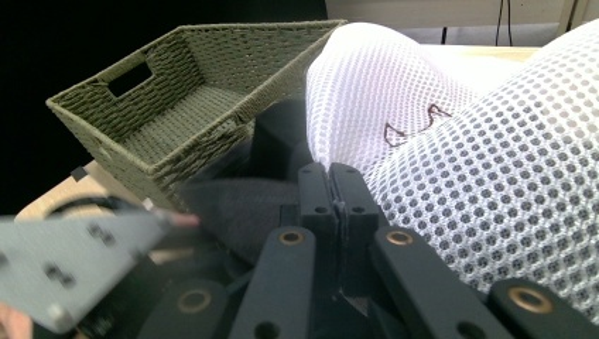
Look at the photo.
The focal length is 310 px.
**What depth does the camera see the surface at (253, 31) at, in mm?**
429 millimeters from the camera.

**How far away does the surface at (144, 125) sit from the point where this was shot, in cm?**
55.9 centimeters, roughly.

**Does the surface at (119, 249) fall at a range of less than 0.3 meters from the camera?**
yep

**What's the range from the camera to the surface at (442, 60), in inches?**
Approximately 16.7 inches.

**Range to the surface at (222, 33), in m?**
The camera is 0.477 meters from the surface at (222, 33).

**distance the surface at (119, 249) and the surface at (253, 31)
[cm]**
Estimated: 37.4 centimeters.

